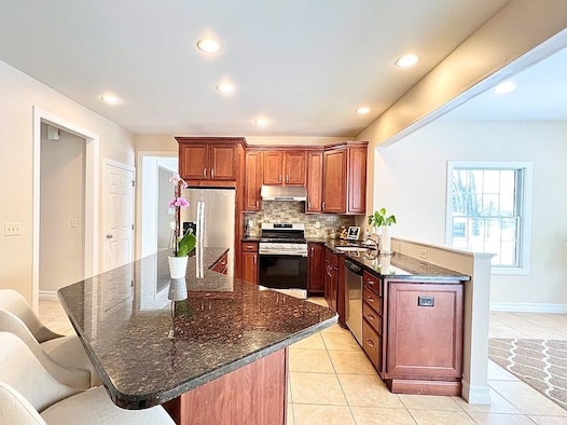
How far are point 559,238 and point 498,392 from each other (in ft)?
10.2

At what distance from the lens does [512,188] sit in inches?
183

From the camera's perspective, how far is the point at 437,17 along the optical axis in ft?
6.65

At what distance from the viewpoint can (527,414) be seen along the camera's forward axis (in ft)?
7.11

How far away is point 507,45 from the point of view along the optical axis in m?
1.91

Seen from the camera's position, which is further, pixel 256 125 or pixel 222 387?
pixel 256 125

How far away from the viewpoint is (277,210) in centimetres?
514

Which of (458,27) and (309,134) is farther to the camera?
(309,134)

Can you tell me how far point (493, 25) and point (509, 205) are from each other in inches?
134

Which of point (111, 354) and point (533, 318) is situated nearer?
point (111, 354)

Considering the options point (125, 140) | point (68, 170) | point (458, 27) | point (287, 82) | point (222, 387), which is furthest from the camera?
point (125, 140)

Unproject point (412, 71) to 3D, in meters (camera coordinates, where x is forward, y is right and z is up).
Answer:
(2.79, 1.10, 1.22)

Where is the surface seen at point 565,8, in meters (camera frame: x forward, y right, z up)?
(1.55, 1.30, 0.94)

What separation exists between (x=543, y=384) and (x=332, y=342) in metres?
1.64

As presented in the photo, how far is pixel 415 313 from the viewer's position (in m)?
2.33

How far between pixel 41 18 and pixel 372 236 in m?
3.93

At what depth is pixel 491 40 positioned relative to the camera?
2.04 meters

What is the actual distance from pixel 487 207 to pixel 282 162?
300 centimetres

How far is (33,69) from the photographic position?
2667mm

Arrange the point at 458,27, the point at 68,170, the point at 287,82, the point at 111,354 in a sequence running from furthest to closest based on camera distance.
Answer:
the point at 68,170, the point at 287,82, the point at 458,27, the point at 111,354

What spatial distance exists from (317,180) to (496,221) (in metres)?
2.58

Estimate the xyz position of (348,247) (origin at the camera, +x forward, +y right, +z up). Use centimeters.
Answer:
(401, 81, -45)

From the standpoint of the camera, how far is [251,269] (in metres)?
4.46
